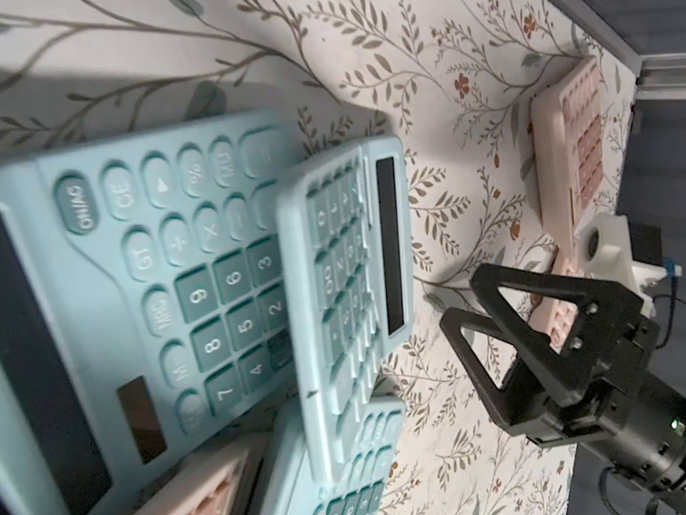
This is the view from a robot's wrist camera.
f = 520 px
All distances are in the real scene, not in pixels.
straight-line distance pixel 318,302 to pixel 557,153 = 285 mm
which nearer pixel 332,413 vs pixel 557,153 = pixel 332,413
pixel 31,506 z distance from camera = 174 mm
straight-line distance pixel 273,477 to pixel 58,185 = 126 mm
